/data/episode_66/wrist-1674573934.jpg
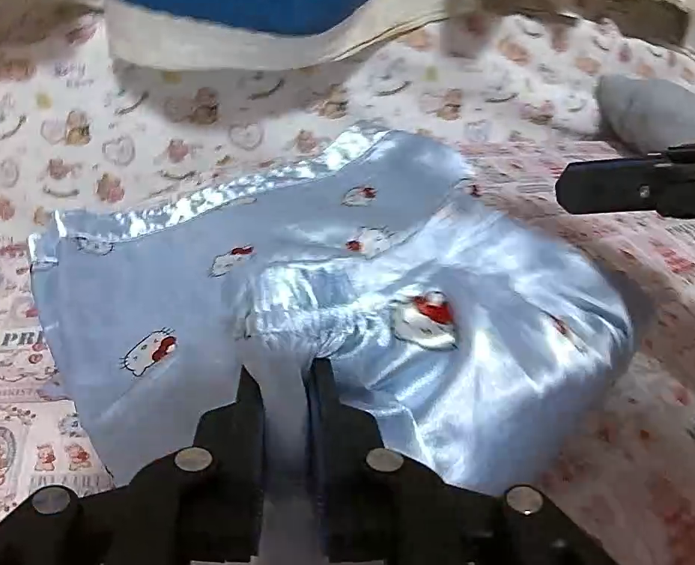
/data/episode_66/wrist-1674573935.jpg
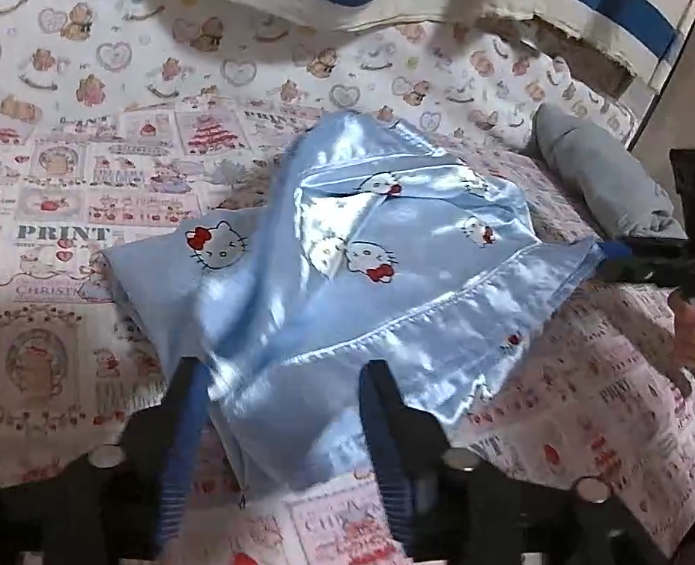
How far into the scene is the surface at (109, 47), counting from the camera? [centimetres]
around 34.2 cm
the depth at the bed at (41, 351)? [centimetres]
around 16.4 cm
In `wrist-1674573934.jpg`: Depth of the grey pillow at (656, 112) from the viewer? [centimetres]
around 42.4 cm
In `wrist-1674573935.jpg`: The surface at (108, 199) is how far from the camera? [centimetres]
around 25.0 cm
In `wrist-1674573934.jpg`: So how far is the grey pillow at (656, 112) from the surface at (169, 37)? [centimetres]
around 51.8 cm
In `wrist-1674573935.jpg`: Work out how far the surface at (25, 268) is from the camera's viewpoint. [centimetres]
around 18.8 cm
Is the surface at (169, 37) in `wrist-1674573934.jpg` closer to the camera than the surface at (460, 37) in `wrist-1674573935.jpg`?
yep
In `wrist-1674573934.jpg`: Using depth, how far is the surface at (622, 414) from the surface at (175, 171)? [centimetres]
around 41.7 cm
